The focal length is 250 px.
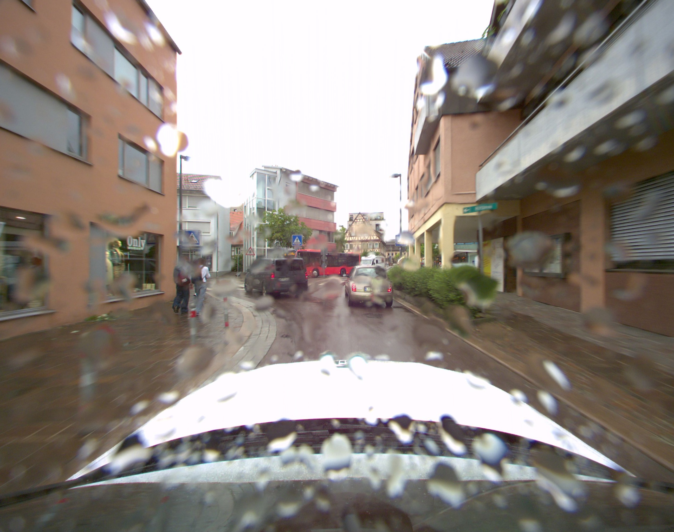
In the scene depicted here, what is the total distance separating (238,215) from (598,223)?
4612 cm

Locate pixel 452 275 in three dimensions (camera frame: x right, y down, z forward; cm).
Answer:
(298, 29, 678)

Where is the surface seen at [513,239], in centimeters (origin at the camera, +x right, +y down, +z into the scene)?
(713, -101, 1044)

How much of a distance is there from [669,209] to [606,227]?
123 centimetres

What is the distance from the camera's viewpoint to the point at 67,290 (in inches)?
247

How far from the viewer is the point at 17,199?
207 inches

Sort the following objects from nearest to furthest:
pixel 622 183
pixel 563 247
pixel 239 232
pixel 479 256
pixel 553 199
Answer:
pixel 622 183, pixel 563 247, pixel 553 199, pixel 479 256, pixel 239 232

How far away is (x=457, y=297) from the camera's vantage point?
634 centimetres

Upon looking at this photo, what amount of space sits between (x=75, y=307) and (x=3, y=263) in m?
1.59

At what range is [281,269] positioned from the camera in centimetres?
1125

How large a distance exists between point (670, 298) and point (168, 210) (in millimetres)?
14252

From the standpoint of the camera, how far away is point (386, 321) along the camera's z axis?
864 centimetres

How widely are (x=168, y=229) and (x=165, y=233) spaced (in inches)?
10.0

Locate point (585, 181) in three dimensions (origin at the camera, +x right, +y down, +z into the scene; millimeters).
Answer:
(6042, -2039, 6257)

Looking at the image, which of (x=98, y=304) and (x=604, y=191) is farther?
(x=98, y=304)

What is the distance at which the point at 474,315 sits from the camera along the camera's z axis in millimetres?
6263

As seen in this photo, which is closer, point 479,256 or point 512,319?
point 512,319

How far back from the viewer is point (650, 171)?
475 cm

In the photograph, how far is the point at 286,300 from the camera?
36.2ft

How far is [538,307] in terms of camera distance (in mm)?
7277

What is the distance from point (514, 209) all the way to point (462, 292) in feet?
16.6

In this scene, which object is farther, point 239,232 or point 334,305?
point 239,232

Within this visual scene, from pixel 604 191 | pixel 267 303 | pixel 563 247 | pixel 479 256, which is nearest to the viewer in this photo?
pixel 604 191
